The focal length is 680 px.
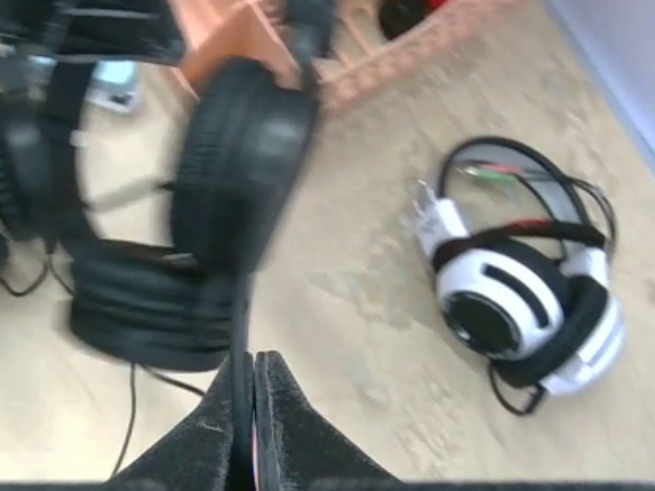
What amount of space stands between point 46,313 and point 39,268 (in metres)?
0.04

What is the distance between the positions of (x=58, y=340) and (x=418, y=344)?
0.938 ft

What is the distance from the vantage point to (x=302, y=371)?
534mm

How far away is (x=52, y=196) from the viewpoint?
17.23 inches

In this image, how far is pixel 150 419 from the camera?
49.5cm

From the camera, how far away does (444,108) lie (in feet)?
2.05

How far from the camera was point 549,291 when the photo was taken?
1.632 feet

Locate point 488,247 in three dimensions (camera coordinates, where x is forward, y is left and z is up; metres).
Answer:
(0.512, -0.116, -0.003)

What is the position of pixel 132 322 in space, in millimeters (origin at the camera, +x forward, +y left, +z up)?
(222, 66, -26)

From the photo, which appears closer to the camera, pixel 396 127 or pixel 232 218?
pixel 232 218

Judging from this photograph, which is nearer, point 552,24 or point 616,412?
point 616,412

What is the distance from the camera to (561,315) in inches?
19.84

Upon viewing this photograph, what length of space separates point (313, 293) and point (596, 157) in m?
0.30

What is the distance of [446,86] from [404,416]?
295 millimetres

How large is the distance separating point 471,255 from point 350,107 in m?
0.18

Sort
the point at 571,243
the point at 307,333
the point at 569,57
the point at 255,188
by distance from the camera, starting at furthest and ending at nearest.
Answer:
the point at 569,57 → the point at 571,243 → the point at 307,333 → the point at 255,188

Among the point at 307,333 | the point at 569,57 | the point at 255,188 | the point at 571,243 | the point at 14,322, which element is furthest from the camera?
the point at 569,57

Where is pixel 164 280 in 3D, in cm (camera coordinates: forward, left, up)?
(21.9, 5.4, -1.2)

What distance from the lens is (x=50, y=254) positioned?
48.2cm

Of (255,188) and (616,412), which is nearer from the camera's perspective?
(255,188)

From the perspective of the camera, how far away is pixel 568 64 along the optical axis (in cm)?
67.1

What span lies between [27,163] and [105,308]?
244mm

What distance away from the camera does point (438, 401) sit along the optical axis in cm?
55.7
